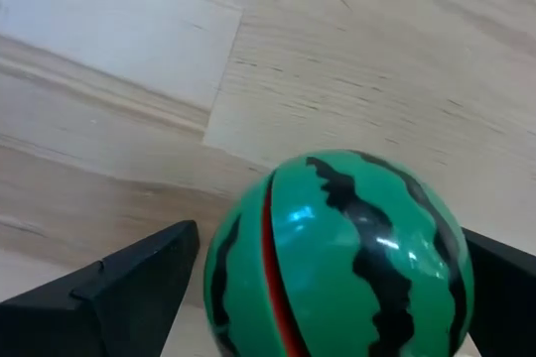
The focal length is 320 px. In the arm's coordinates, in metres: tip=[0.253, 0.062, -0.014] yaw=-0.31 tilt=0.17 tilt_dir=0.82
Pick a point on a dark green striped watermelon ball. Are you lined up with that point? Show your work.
Dark green striped watermelon ball: at (338, 262)
Going straight down, the gripper lands at: (321, 237)
Gap right in the picture ≈ -0.003 m
Gap up in the picture ≈ 0.013 m (measured parallel to the ground, though from here the point appears below the landing spot)
Picture right, in the arm's axes = (cos(yaw), sin(yaw)) = (cos(-0.31), sin(-0.31)) = (0.952, -0.305)
Picture up, in the arm's axes = (-sin(yaw), cos(yaw)) = (0.305, 0.952)
Move = gap right * picture right + gap up * picture up = -0.003 * (0.952, -0.305) + 0.013 * (0.305, 0.952) = (0.001, 0.013) m
New position = tip + move = (0.253, 0.062) + (0.001, 0.013) = (0.254, 0.075) m
Distance to move = sqrt(0.001^2 + 0.013^2) = 0.013 m
Lined up (within 0.02 m)? 0.013 < 0.02, so yes
